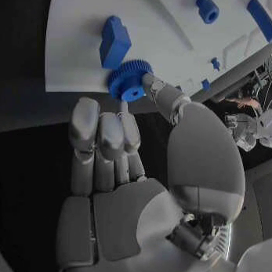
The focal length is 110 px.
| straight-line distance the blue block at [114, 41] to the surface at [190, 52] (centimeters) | 12.2 |
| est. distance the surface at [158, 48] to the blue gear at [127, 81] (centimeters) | 4.6 |
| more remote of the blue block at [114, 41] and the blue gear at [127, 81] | blue gear |
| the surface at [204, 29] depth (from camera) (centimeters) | 7.2 |
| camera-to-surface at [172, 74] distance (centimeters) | 15.8 |
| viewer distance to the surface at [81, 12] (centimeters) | 4.3 |
